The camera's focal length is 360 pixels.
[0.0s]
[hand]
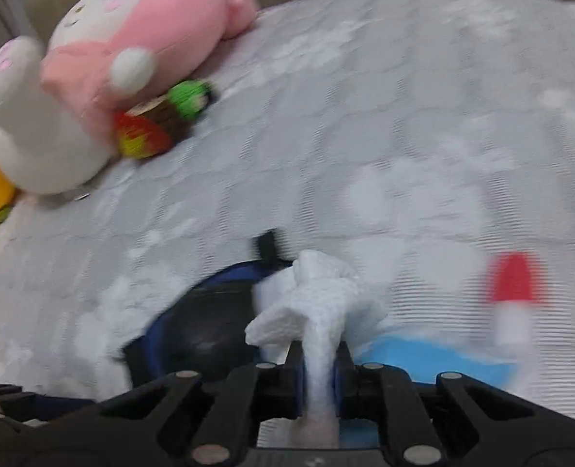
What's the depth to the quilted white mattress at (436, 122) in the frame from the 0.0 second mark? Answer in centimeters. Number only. 27.9
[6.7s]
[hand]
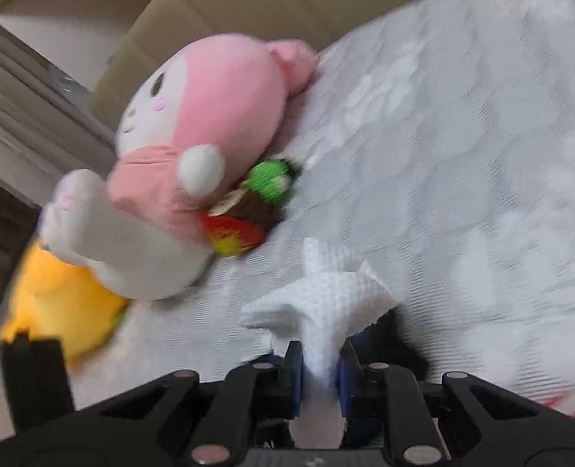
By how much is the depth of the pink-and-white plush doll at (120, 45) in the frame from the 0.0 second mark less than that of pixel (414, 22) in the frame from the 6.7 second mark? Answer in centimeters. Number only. 7.6
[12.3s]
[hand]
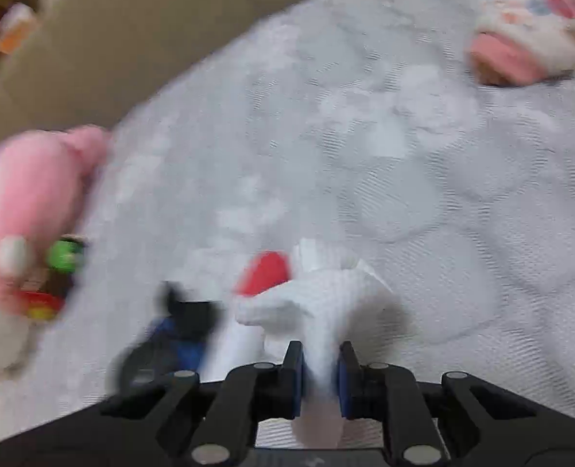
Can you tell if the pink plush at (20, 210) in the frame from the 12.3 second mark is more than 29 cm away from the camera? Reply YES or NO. YES
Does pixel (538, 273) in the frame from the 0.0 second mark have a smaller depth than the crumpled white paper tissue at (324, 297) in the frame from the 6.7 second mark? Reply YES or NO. NO
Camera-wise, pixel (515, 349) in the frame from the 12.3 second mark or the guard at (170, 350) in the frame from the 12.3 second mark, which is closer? pixel (515, 349) in the frame from the 12.3 second mark
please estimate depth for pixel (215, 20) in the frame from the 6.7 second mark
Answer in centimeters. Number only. 63.7
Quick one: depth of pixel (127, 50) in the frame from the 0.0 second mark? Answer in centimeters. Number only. 31.6
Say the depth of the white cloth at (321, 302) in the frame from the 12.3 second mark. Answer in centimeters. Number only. 12.5
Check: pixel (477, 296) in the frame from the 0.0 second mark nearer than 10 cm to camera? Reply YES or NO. NO
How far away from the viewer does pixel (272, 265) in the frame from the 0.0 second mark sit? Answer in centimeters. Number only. 22.8
